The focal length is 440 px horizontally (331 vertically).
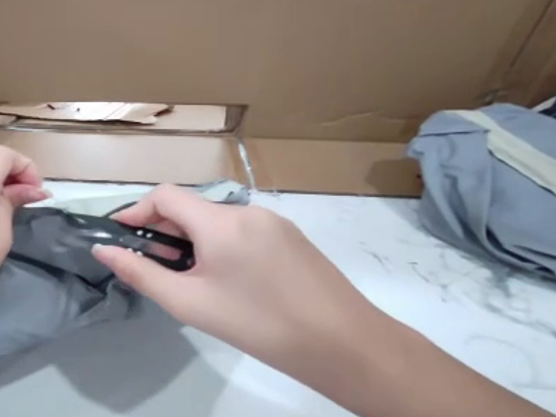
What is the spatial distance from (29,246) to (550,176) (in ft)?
1.590

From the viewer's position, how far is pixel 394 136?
73.7cm

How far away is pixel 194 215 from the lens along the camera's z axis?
0.615 feet

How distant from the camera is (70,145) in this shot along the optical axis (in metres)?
0.599

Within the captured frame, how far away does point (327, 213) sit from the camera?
0.544 metres

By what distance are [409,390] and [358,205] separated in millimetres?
389

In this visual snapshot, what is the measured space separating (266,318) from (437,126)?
45.0 cm

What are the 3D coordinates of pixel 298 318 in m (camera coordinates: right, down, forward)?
(0.005, 0.053, 0.183)

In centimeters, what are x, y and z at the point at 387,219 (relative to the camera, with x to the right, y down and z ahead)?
(10.4, 1.2, 54.5)

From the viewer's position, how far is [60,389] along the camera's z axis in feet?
0.927

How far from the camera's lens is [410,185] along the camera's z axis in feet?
2.024

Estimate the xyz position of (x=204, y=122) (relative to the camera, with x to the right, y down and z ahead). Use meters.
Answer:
(-0.112, -0.184, 0.716)

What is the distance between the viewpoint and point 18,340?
8.13 inches

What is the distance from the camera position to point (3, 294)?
0.214 meters

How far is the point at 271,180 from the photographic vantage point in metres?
0.588
